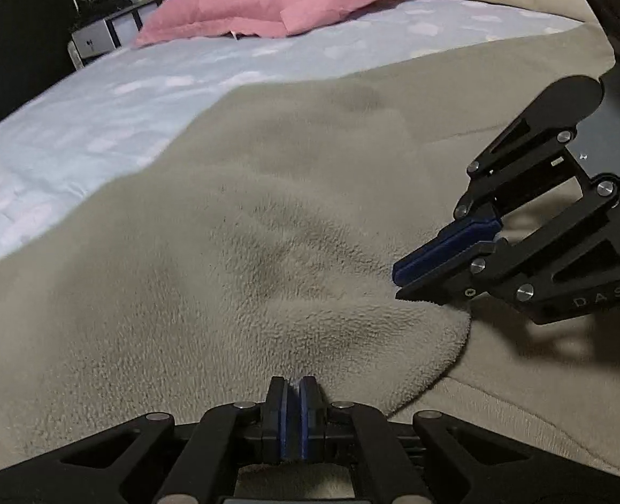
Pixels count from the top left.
(1) which is nearer, the surface at (488,489) or the surface at (199,303)
(a) the surface at (199,303)
(b) the surface at (488,489)
Solution: b
(2) distance from camera to the surface at (252,381)?
(a) 0.038 metres
(b) 0.146 metres
(c) 0.075 metres
Solution: b
(3) depth of the surface at (144,433)
(a) 0.036 metres
(b) 0.170 metres
(c) 0.370 metres
(d) 0.078 metres
Solution: d
(4) Find the distance between the surface at (574,457) and the camera.
(a) 0.205 metres
(b) 0.117 metres
Solution: b
(5) Tell which is farther away: the surface at (411,51) or the surface at (575,324).
(a) the surface at (575,324)
(b) the surface at (411,51)
Solution: b
